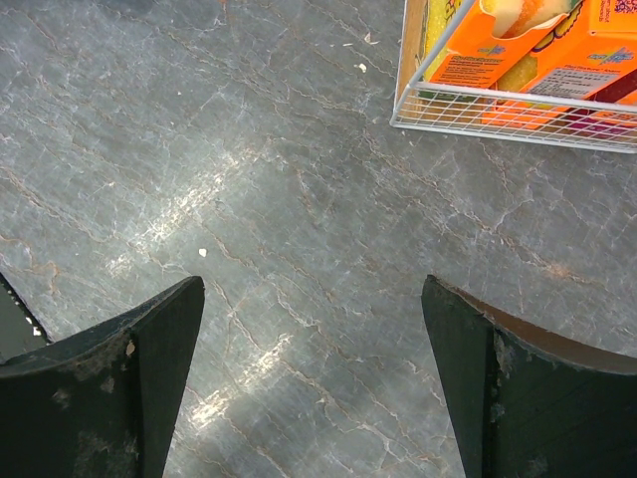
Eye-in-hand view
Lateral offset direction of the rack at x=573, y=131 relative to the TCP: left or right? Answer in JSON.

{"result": "right"}

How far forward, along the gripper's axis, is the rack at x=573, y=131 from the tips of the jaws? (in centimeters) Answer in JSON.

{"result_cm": 16.5}

